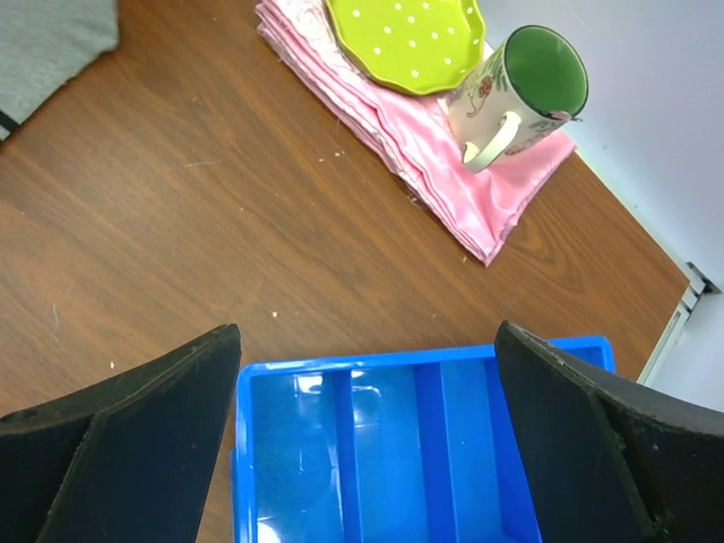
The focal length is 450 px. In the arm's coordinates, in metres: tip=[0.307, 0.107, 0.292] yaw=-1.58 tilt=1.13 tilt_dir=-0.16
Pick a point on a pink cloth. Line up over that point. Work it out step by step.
Pink cloth: pixel (479, 206)
Going straight down, the gripper lands at: (286, 359)
Error right in the picture ≈ 0.210 m
Error up in the picture ≈ 0.172 m
Picture right, in the arm's axes = (cos(yaw), sin(yaw)) = (cos(-1.58), sin(-1.58)) = (-0.009, -1.000)
Picture up, in the arm's axes = (-sin(yaw), cos(yaw)) = (1.000, -0.009)
Move = error right × picture right + error up × picture up = 0.210 × (-0.009, -1.000) + 0.172 × (1.000, -0.009) = (0.170, -0.212) m
New position = tip + move = (0.307, 0.107) + (0.170, -0.212) = (0.477, -0.105) m
Distance to move = √(0.170² + (-0.212)²) = 0.272 m
Already lined up (within 0.02 m)? 0.272 ≥ 0.02, so no
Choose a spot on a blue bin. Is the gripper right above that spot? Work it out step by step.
Blue bin: pixel (368, 447)
Going straight down, the gripper lands at: (286, 359)
Error right in the picture ≈ 0.092 m
Error up in the picture ≈ -0.076 m
Picture right, in the arm's axes = (cos(yaw), sin(yaw)) = (cos(-1.58), sin(-1.58)) = (-0.009, -1.000)
Picture up, in the arm's axes = (-sin(yaw), cos(yaw)) = (1.000, -0.009)
Move = error right × picture right + error up × picture up = 0.092 × (-0.009, -1.000) + (-0.076) × (1.000, -0.009) = (-0.077, -0.091) m
New position = tip + move = (0.307, 0.107) + (-0.077, -0.091) = (0.230, 0.016) m
Distance to move = √((-0.077)² + (-0.091)²) = 0.119 m
Lined up (within 0.02 m)? 0.119 ≥ 0.02, so no
